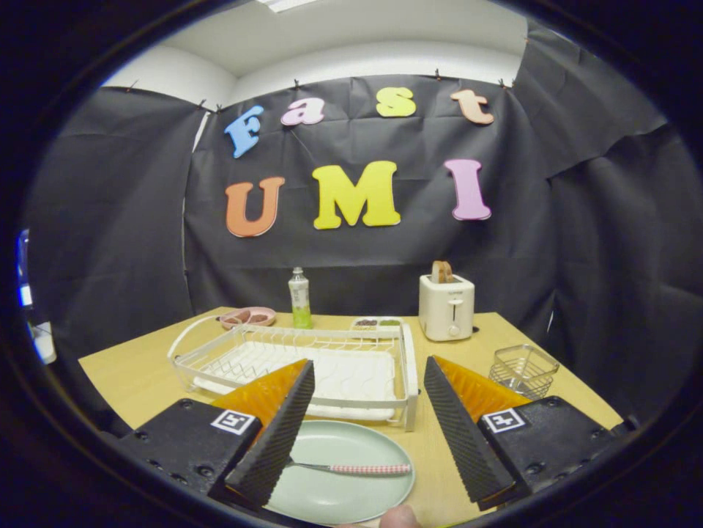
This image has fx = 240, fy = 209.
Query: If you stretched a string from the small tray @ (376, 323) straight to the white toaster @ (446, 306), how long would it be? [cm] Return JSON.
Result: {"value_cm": 26.3}
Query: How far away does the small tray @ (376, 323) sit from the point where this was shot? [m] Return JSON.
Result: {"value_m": 0.728}
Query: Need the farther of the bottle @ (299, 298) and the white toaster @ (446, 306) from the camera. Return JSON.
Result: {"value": "bottle"}
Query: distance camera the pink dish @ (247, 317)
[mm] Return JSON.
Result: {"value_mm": 777}
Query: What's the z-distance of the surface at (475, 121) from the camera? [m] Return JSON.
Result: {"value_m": 0.794}
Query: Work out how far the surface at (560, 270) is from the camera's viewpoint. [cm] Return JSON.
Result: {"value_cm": 70.8}
